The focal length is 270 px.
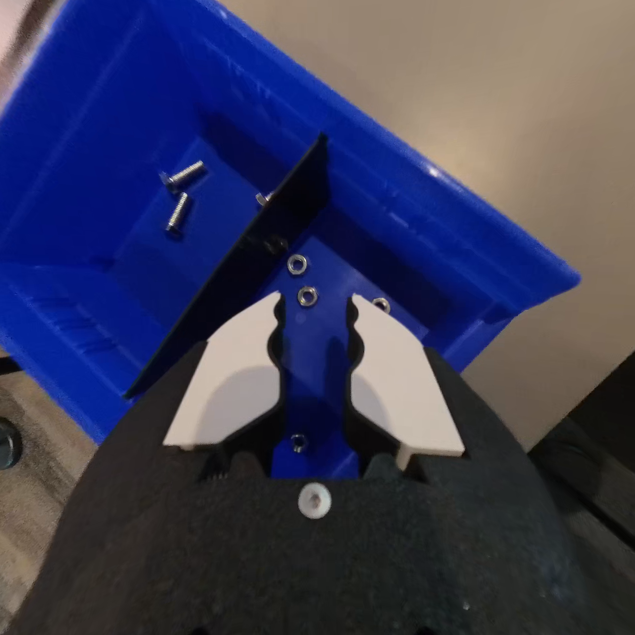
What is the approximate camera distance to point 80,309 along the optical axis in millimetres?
201

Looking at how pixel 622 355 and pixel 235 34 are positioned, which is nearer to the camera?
pixel 235 34

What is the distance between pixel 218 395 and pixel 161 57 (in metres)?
0.236

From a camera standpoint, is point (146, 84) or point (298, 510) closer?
point (298, 510)

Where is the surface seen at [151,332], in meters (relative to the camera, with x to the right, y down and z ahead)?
(-0.144, 0.013, 0.232)

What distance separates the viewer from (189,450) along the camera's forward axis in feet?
0.200

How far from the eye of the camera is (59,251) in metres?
0.211

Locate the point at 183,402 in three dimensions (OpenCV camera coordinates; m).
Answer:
(-0.036, 0.023, 0.071)

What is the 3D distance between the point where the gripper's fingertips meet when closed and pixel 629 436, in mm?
321

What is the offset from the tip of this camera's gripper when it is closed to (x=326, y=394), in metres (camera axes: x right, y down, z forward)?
(0.008, 0.075, 0.082)

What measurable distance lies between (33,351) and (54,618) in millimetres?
181

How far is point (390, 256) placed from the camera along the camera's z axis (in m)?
0.214

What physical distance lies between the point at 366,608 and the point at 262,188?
0.251m

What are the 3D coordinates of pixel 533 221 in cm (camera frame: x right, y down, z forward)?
(16.4, -7.3, 20.2)

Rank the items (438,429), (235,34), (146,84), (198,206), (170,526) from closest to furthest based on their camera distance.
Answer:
(170,526), (438,429), (235,34), (146,84), (198,206)

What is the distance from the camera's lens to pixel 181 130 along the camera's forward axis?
22.1 centimetres

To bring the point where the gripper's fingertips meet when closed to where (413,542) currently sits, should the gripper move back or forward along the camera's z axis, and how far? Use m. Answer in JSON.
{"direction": "back", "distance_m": 0.099}

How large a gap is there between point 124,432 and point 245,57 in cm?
18.0

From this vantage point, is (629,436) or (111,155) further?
(629,436)

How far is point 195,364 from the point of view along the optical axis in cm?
8.3

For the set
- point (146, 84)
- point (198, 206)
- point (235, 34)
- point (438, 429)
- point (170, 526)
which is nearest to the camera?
point (170, 526)

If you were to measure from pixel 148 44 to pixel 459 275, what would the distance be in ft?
0.808

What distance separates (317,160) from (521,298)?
0.136 m

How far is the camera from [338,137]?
0.453 feet

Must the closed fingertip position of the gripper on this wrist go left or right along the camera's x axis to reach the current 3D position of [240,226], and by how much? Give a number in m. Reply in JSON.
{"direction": "left", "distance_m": 0.067}

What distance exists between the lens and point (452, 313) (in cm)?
19.9

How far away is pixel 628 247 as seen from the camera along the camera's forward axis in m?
0.193
